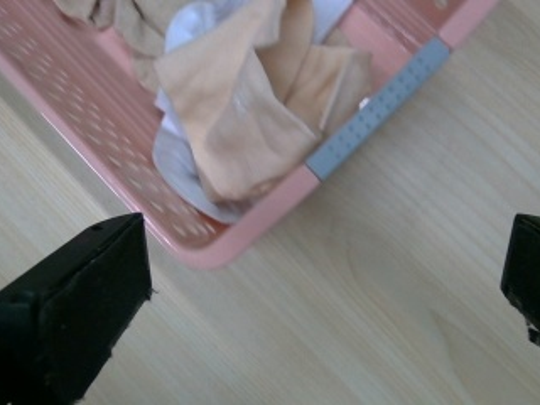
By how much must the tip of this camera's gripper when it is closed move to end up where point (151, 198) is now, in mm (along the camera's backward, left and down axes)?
(-61, 70, -8)

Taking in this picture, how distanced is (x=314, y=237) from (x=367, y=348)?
0.075 meters

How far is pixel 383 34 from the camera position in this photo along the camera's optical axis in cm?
23.4

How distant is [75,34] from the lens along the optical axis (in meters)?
0.256

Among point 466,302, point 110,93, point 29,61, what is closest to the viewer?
point 29,61

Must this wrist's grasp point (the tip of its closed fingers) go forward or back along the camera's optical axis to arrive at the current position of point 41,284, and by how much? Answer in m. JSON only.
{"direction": "back", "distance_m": 0.051}

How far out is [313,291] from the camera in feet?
0.744

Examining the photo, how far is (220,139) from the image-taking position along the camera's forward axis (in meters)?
0.196

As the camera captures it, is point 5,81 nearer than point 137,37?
No

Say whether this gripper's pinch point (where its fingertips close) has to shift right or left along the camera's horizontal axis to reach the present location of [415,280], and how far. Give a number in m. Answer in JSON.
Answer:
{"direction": "right", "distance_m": 0.074}

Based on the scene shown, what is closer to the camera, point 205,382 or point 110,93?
point 205,382

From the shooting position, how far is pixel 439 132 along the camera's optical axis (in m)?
0.228

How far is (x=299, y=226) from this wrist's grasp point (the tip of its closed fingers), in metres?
0.120

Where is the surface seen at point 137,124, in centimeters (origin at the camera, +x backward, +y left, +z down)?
(-24.6, 8.6, -5.1)

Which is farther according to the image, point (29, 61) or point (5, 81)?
point (5, 81)

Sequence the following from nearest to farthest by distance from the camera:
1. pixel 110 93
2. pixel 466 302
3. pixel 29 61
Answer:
pixel 29 61 < pixel 466 302 < pixel 110 93

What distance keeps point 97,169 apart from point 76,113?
0.151 feet

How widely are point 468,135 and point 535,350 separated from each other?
13.7 centimetres

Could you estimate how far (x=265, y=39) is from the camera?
18.9 centimetres

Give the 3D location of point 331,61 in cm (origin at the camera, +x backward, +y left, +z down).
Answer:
(-21.2, -3.6, -8.2)

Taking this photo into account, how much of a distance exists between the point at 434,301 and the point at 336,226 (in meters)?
0.075

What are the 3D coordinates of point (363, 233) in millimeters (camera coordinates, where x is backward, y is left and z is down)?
(-227, -59, 20)

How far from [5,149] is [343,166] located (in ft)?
0.743

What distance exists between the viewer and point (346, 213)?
0.753 ft

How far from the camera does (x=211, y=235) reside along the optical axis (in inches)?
7.92

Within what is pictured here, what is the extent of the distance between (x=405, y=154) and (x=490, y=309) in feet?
0.355

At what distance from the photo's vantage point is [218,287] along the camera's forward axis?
23.3cm
